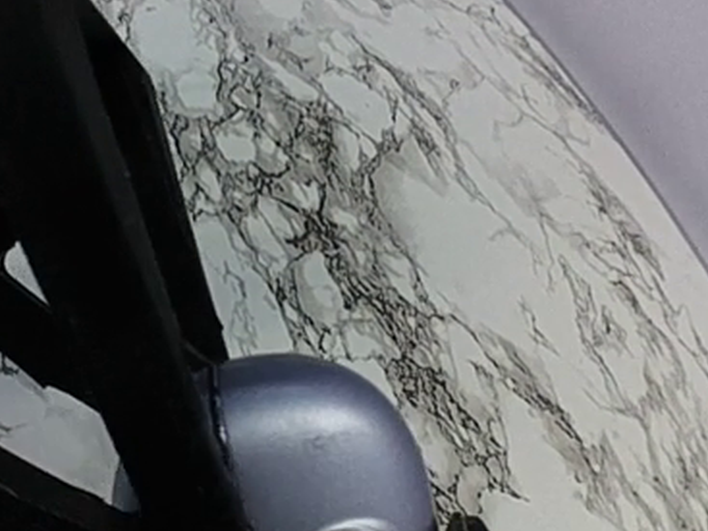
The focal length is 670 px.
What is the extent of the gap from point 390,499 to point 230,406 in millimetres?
25

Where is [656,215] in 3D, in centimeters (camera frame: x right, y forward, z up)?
(23.8, 48.6, 3.6)

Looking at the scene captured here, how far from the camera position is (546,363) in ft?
1.137

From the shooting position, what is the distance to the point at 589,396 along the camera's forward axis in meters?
0.347

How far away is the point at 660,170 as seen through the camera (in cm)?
53.7

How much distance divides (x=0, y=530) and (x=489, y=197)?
366 millimetres

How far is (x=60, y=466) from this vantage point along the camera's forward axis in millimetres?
217

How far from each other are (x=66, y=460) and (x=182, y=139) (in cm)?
17.5

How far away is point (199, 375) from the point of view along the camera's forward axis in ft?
0.303

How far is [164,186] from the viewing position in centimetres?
11.5

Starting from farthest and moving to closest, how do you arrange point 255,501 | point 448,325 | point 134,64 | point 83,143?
point 448,325 > point 134,64 > point 255,501 > point 83,143

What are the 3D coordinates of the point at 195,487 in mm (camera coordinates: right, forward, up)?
(-18, 73, -26)

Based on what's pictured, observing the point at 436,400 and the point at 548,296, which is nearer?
the point at 436,400

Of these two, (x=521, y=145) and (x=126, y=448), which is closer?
(x=126, y=448)

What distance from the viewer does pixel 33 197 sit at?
0.184 feet

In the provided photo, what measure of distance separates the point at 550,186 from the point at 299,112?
0.181 metres

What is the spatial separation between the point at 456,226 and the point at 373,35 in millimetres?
168

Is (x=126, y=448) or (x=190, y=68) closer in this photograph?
(x=126, y=448)

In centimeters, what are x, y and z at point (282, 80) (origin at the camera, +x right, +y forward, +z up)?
(-4.1, 38.7, 11.1)

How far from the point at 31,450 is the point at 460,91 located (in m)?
0.366

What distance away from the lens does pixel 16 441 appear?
0.214 metres

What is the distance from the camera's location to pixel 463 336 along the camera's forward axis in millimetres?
333

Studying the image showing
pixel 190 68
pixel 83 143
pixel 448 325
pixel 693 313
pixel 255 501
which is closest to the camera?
pixel 83 143
